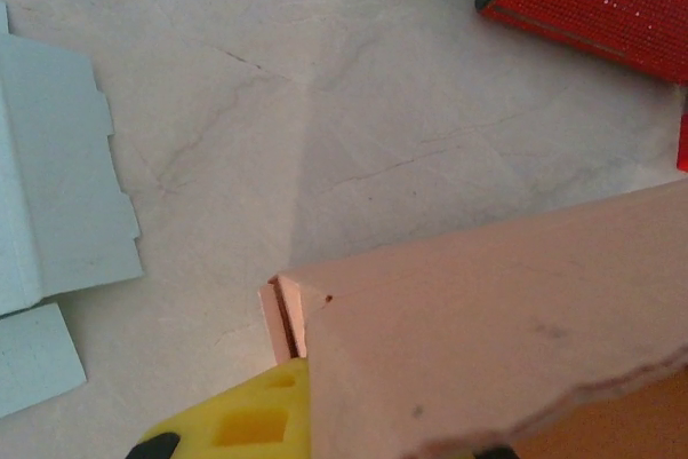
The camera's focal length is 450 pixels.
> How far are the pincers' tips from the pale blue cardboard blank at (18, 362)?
Roughly 0.127 meters.
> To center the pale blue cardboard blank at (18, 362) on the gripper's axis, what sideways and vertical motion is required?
0.107 meters left / 0.044 meters down.
